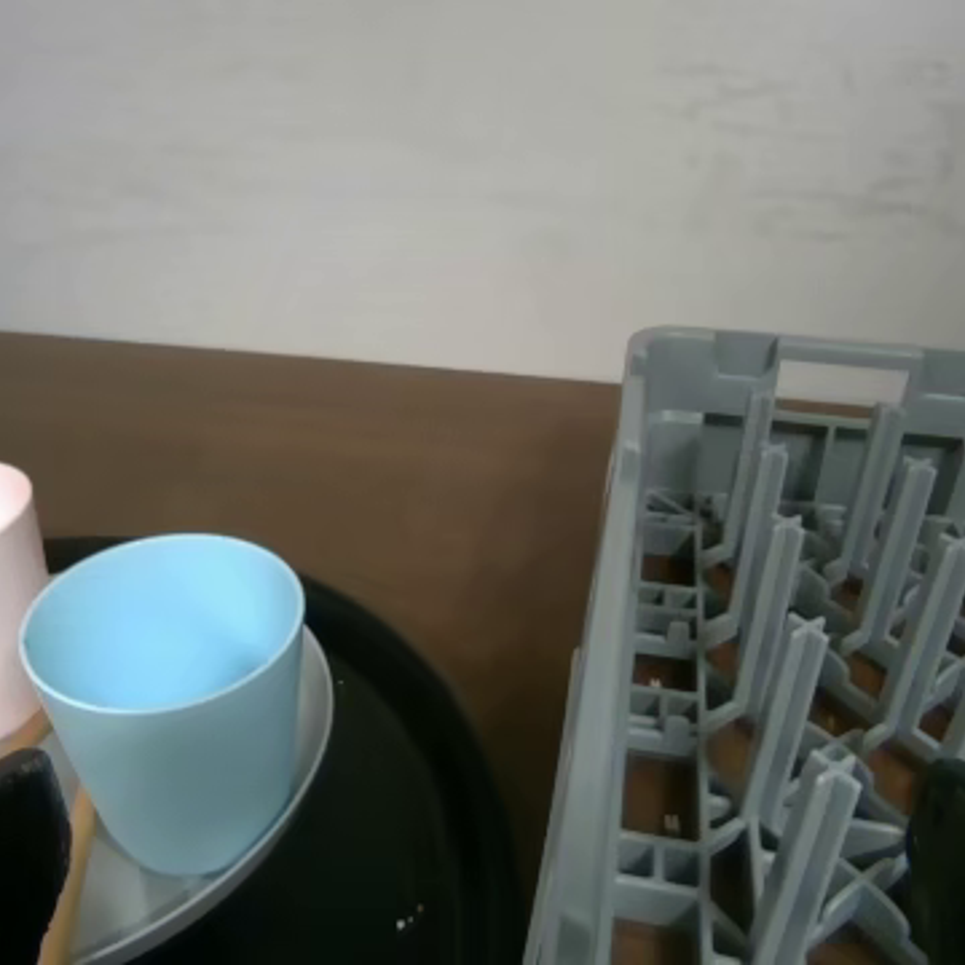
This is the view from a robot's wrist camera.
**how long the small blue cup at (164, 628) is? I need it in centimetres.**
Approx. 9.8 cm.

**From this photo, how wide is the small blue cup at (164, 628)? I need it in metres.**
Approx. 0.064 m.

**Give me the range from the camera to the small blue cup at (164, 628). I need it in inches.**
Approx. 10.9 in.

